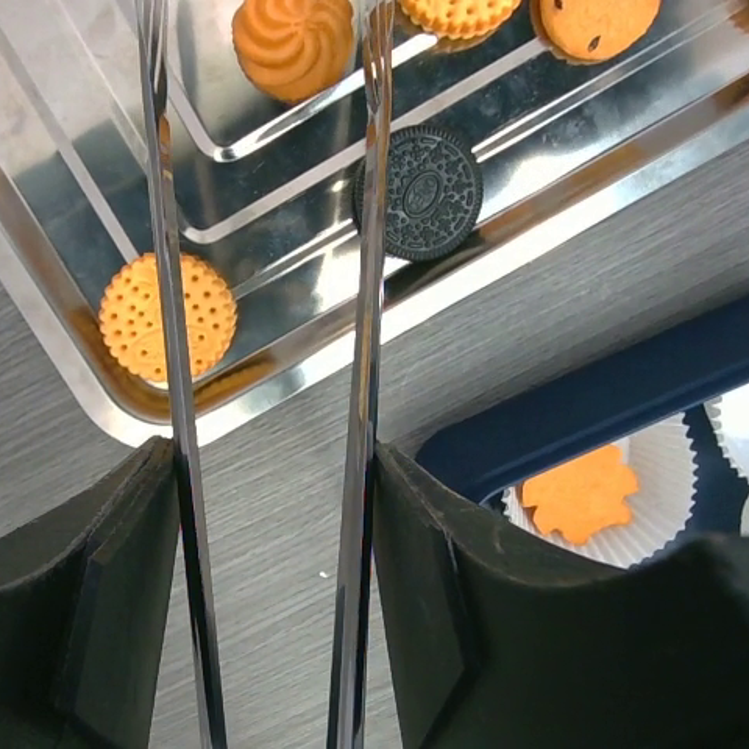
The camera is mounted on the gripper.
In the camera image, which one lacks the other on its left side: the orange flower cookie seen at (575, 500) or the orange swirl cookie seen at (294, 46)?
the orange swirl cookie
If every pixel's x is replaced by the image width minus x, which side of the orange swirl cookie seen at (294, 46) does the white paper cup seen at (657, 451) land on, left or right?
left
Rotate the picture 90 degrees anticlockwise: which edge, bottom or top, is the orange flower cookie seen at (575, 500) now closer to?
top
